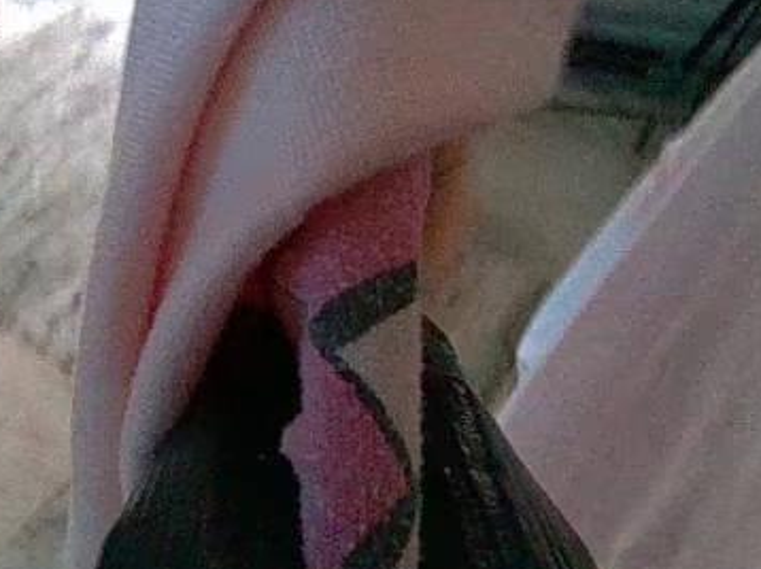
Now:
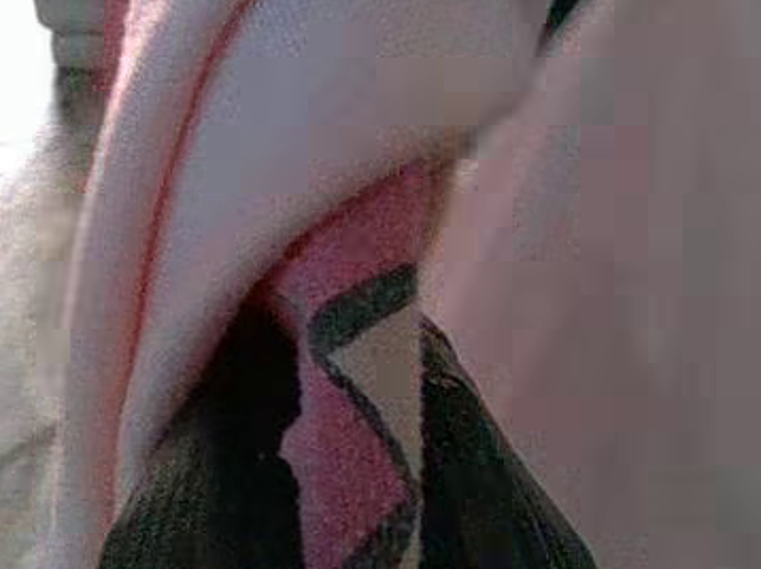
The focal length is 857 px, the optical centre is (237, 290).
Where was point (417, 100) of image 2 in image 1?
moved
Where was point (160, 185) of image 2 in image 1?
moved
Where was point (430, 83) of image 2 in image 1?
moved
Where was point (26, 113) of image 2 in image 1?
hidden
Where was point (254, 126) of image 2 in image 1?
moved
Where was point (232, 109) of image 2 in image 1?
moved
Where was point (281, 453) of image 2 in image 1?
on the gripper
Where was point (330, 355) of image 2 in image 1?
on the gripper
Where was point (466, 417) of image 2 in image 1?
on the gripper
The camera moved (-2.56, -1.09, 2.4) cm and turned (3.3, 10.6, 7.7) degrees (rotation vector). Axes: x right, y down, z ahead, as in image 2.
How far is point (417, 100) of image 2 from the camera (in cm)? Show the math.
Same point in image 1: it moved, so can't triangulate
Depth by eye ≈ 6.5 cm
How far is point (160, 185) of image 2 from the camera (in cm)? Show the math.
Same point in image 1: it moved, so can't triangulate
Depth by eye ≈ 7.5 cm
